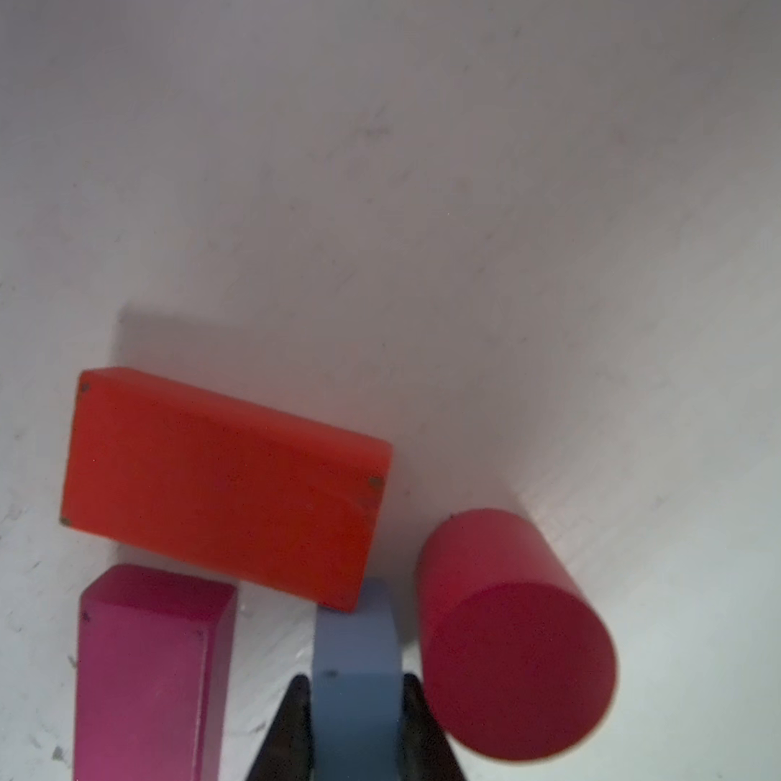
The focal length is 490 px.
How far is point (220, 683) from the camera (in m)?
0.11
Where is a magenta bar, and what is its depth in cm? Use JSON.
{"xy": [147, 707], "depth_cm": 9.9}
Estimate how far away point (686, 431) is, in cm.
9.3
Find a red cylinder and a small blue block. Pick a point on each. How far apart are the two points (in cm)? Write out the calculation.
Red cylinder: pixel (510, 631), depth ≈ 7.4 cm
Small blue block: pixel (356, 653), depth ≈ 8.2 cm
Offset across the image ≈ 2.4 cm
Depth offset = 8.2 - 7.4 = 0.8 cm
Total distance = √(offset across the image² + depth offset²) = √(2.4² + 0.8²) = 2.5 cm
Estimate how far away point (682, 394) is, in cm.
9.2
